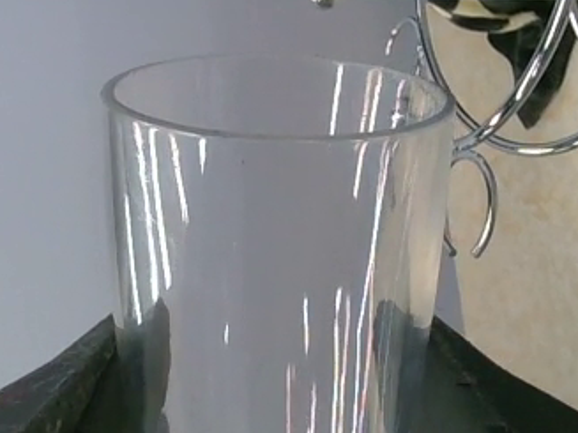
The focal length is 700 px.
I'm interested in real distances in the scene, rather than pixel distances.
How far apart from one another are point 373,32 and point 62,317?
0.58 meters

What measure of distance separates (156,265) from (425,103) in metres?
0.06

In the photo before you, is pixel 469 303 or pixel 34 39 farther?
pixel 34 39

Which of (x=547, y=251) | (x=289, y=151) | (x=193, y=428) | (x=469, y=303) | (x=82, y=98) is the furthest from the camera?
(x=82, y=98)

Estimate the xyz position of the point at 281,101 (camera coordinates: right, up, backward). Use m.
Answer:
(-0.001, 0.022, -0.135)

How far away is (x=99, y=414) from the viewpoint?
10.3 centimetres

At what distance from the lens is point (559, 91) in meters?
0.64

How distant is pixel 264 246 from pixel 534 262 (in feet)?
2.16

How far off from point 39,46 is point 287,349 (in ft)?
2.97

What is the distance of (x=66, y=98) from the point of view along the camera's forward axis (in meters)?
0.90

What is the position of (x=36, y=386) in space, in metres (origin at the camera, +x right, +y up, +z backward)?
(-0.036, -0.024, -0.099)

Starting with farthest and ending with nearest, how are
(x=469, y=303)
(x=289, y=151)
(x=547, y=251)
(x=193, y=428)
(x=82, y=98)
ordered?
(x=82, y=98)
(x=469, y=303)
(x=547, y=251)
(x=193, y=428)
(x=289, y=151)

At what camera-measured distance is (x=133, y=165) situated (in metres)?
0.09

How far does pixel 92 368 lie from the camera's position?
10.7 centimetres

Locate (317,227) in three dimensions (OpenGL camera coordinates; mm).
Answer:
(4, -1, -92)

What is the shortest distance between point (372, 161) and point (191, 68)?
1.98 inches

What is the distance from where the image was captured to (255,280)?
0.09 meters

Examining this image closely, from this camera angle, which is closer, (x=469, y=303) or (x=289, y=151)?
(x=289, y=151)

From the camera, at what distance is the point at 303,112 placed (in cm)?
13.7

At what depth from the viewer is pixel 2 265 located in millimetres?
847

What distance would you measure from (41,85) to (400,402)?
87.9 centimetres

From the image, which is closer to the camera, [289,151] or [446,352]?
[289,151]

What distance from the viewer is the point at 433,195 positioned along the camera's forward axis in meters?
0.10
